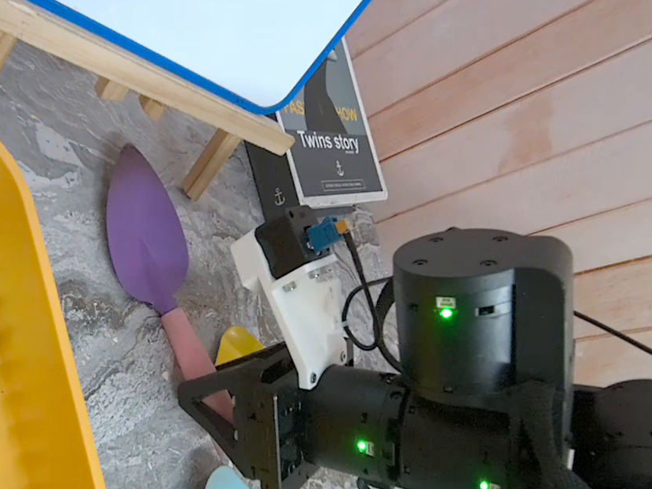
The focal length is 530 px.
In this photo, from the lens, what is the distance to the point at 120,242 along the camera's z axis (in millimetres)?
343

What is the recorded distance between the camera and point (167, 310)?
36.6 cm

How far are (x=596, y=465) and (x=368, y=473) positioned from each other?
101 millimetres

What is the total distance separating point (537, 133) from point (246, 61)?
407 mm

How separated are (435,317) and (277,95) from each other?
7.91 inches

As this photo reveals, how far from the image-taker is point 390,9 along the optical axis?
2.307ft

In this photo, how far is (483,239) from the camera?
0.26 m

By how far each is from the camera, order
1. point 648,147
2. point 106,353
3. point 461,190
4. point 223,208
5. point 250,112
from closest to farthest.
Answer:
point 106,353, point 250,112, point 223,208, point 648,147, point 461,190

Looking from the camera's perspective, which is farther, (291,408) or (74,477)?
(291,408)

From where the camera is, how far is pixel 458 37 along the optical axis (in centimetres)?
67.3

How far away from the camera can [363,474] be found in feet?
0.94

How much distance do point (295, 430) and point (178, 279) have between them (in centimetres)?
15.0

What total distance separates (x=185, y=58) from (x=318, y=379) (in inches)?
7.46

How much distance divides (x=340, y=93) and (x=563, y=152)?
0.798ft

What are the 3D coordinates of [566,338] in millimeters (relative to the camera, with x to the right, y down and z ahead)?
(91, 37, 233)

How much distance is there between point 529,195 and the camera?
65.4cm

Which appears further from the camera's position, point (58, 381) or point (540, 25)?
point (540, 25)

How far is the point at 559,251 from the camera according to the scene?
23.9 cm

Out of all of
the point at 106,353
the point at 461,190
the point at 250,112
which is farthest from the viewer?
the point at 461,190

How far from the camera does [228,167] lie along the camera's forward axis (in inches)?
18.42

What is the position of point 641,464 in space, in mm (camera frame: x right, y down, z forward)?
(118, 81, 228)

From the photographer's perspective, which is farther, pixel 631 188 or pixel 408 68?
pixel 408 68

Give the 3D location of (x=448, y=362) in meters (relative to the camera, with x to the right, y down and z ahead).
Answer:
(0.050, 0.049, 0.241)
